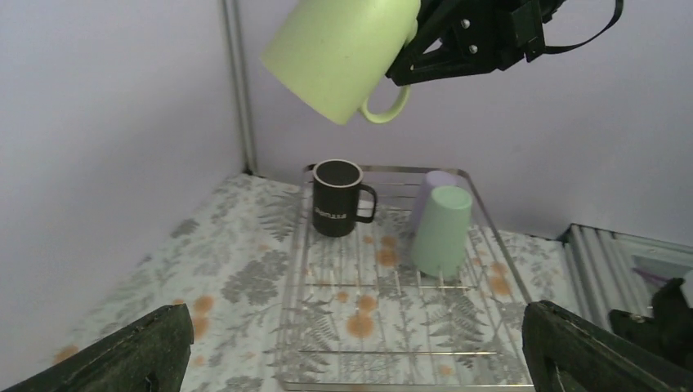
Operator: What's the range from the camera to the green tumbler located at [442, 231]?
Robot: 20.7 inches
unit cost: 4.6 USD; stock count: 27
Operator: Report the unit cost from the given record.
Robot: The unit cost is 4.6 USD.
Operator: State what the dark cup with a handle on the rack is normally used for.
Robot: It is normally used for drinking hot drinks such as coffee or tea.
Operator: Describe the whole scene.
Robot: A metal wire rack stands on a surface with a floral pattern, holding a black mug and a couple of pastel cups. Above it, a black gripper holds a pale green mug at a tilt. Plain light walls stand behind, and dark gripper fingers show at the lower edges.
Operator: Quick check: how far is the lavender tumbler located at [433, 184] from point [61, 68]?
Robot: 20.4 inches
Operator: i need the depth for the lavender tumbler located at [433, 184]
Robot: 22.8 inches
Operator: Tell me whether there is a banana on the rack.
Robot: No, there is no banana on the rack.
